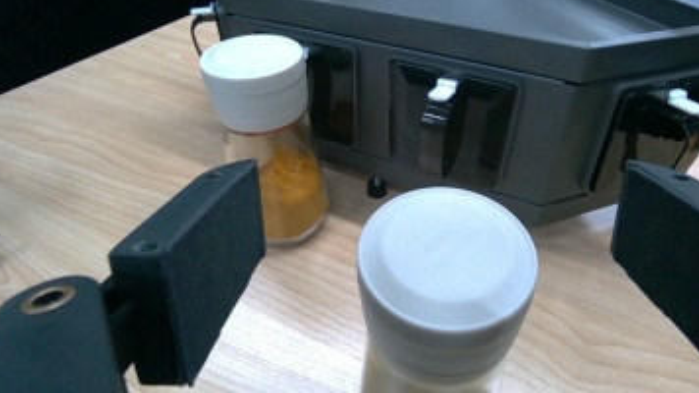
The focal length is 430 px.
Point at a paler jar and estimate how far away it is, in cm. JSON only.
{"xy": [252, 63], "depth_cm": 23.1}
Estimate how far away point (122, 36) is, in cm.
126.0
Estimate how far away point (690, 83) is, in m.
0.256
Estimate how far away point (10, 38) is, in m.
1.034
